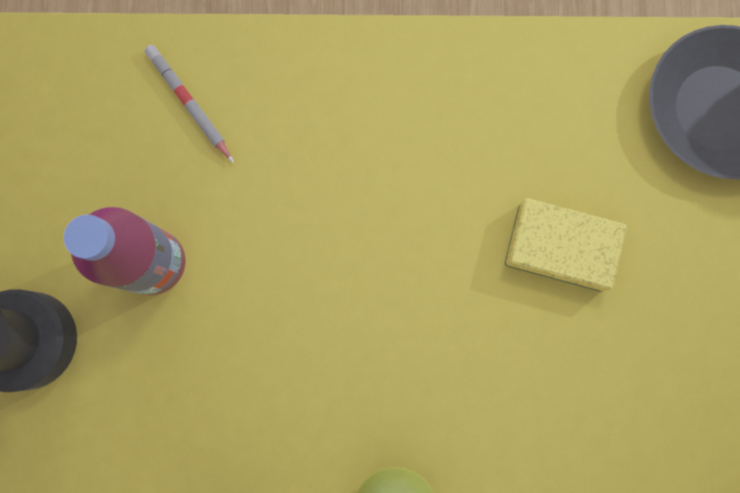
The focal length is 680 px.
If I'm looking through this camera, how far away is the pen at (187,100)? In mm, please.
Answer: About 615 mm
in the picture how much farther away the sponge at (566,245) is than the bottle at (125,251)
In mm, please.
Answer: About 91 mm
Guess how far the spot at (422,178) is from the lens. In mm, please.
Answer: About 615 mm
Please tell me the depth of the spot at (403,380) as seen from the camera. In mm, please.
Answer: About 589 mm
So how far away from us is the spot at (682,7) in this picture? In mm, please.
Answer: About 1329 mm
